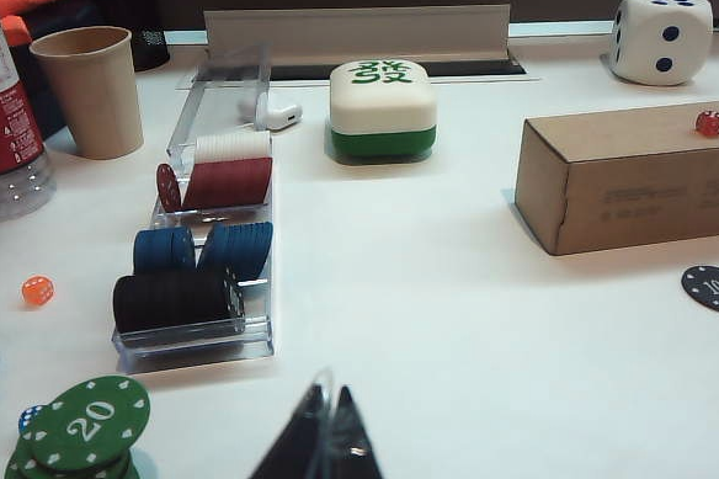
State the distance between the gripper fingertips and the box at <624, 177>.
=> 28.7 centimetres, roughly.
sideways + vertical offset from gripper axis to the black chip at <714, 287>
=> It's 20.0 centimetres to the right and 13.1 centimetres down.
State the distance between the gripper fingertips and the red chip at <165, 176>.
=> 31.6 centimetres, roughly.
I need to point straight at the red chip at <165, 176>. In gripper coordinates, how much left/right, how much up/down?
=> To center the red chip at <165, 176> on the tool axis, the gripper moves 13.9 centimetres to the left and 9.8 centimetres down.
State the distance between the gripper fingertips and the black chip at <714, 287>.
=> 30.8 centimetres, roughly.
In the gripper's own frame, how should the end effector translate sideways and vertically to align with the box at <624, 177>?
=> Aligning the claw with the box at <624, 177> in the gripper's own frame takes 15.1 centimetres to the right and 7.9 centimetres down.
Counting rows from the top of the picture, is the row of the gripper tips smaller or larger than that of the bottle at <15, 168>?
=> The row number is larger for the gripper tips.
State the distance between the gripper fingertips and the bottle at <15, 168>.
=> 38.0 centimetres, roughly.
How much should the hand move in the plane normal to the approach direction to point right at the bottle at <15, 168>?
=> The in-plane displacement from the gripper axis to the bottle at <15, 168> amounts to 24.4 centimetres to the left and 9.6 centimetres down.
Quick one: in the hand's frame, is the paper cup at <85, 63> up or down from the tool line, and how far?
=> The TCP, moving up or down in the end effector's frame to center on the paper cup at <85, 63>, needs to go 4.5 centimetres down.
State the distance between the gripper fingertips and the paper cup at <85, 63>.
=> 40.9 centimetres, roughly.
